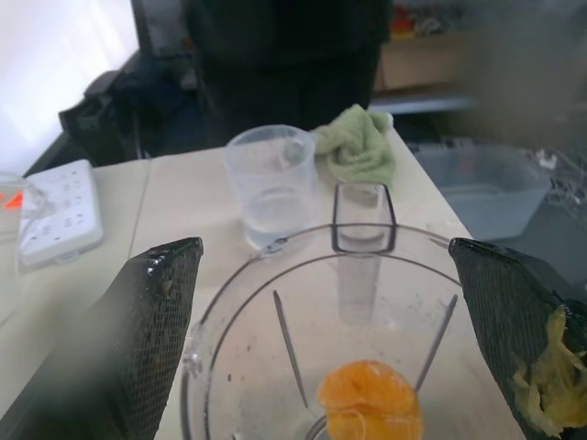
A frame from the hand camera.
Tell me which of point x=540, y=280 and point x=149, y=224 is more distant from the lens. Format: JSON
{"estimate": "point x=149, y=224"}
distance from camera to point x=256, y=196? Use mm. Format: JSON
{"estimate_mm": 386}
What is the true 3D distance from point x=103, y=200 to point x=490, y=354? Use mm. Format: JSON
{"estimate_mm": 510}
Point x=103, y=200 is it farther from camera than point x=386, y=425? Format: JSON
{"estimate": true}
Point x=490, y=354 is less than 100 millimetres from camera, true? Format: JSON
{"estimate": true}
